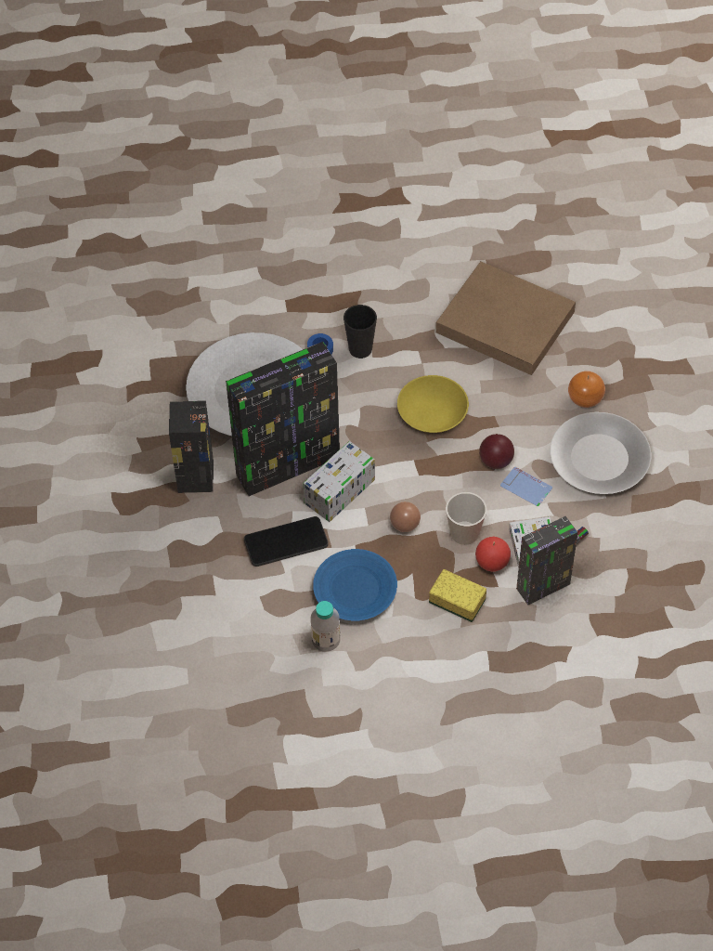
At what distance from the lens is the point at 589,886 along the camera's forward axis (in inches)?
124.85

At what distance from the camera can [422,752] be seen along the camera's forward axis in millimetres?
3315

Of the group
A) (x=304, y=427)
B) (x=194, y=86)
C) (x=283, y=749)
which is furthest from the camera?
(x=194, y=86)

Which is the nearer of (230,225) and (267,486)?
(267,486)

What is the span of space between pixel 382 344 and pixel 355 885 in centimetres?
115.0

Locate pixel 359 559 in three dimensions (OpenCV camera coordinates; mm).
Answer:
(6, 155, 3529)

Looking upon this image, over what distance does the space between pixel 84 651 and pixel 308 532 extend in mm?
470

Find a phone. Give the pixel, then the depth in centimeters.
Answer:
(286, 541), 355.7 centimeters

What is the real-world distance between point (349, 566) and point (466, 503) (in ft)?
0.809

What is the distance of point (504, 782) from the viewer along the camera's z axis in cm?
328.1

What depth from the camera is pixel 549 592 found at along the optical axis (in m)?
3.484

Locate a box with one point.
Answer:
(546,560)

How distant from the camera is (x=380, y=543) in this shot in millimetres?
3562

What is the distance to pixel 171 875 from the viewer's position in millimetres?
3191

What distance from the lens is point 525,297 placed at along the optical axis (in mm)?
3854

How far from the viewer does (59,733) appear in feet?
10.974

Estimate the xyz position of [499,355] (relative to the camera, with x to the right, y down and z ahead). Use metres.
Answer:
(0.282, -0.238, 3.791)

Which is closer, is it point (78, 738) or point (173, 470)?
point (78, 738)

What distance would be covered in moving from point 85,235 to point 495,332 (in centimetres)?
89.4
